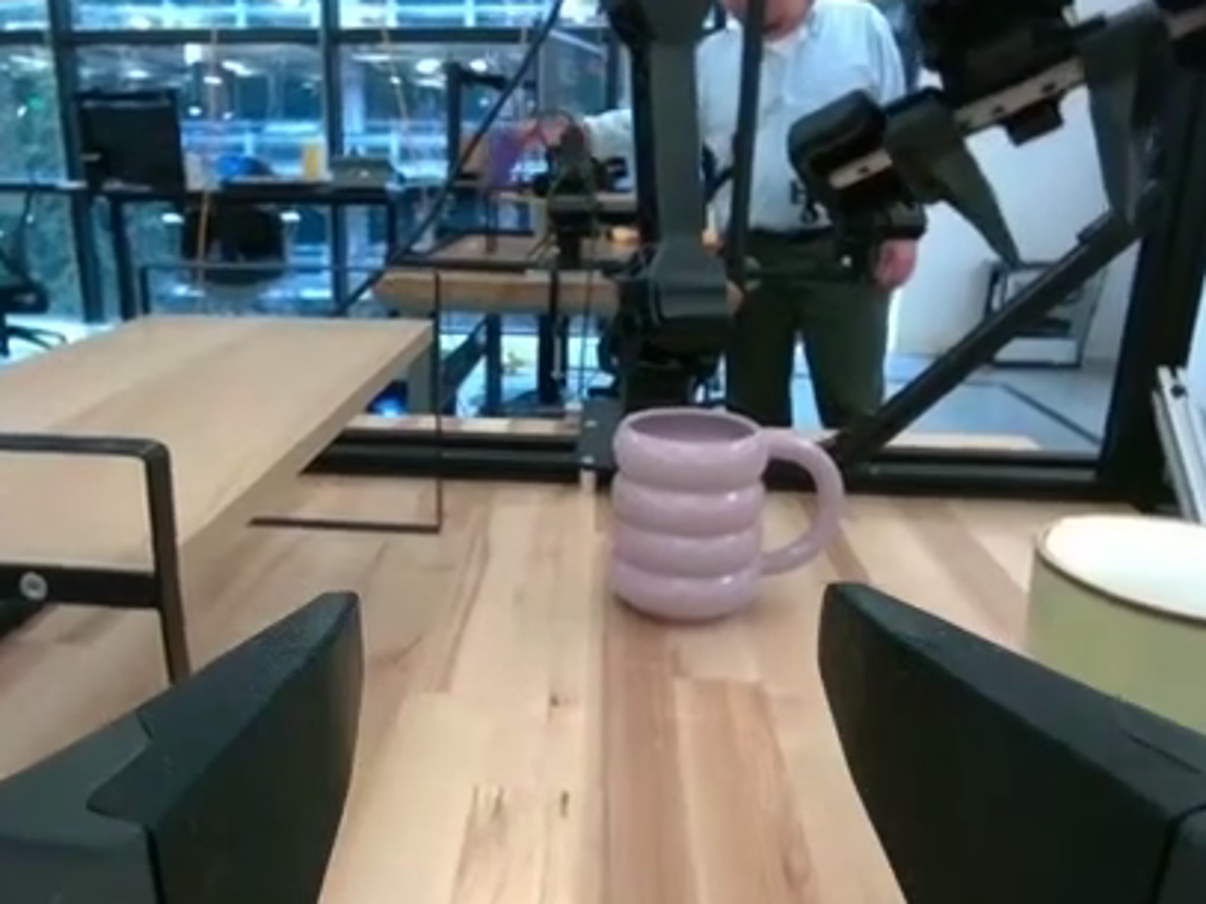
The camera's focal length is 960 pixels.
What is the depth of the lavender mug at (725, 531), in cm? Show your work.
Real size: about 11.9 cm
Edge pixels: (722, 617), (730, 412)
Size in pixels = sqrt((730 - 722)^2 + (617 - 412)^2) = 205 px
Depth = focal length * real size / size in pixels = 960 * 11.9 / 205 = 55.7 cm
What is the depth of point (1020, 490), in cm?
75.3
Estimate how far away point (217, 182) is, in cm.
351.9
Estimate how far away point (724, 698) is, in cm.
47.2
